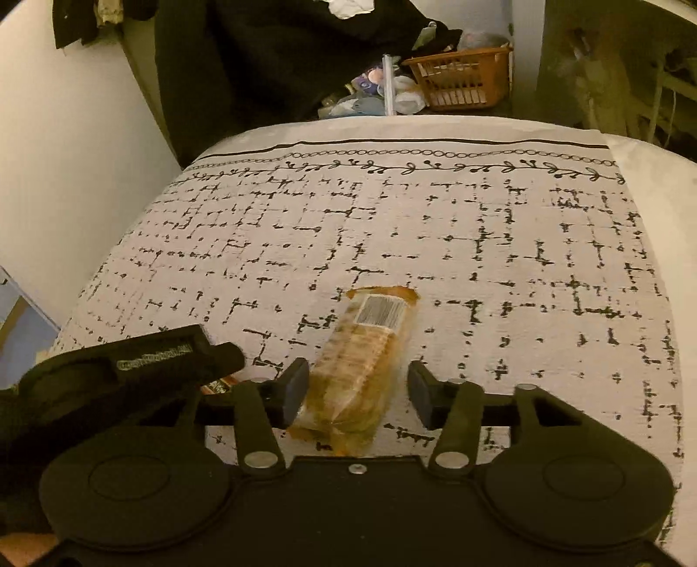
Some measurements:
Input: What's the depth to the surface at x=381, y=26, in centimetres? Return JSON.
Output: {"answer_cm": 42.5}
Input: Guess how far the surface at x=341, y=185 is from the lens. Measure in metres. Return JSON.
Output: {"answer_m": 0.295}
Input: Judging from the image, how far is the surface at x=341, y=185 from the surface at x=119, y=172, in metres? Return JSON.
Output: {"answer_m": 1.303}
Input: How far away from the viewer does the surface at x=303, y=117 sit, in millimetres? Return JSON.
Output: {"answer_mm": 425}
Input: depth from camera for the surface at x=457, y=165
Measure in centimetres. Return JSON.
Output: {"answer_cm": 27.8}
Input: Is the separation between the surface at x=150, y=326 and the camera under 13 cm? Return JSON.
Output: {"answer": false}
